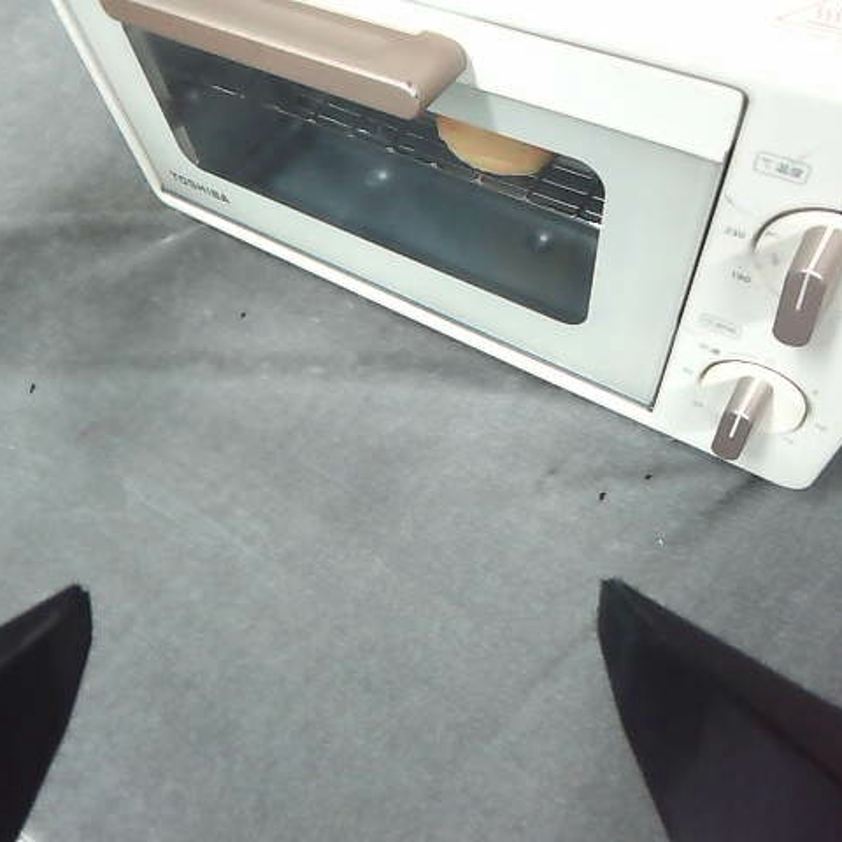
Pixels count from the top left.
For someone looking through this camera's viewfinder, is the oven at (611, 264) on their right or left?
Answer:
right
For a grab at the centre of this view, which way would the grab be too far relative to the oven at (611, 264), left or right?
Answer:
left
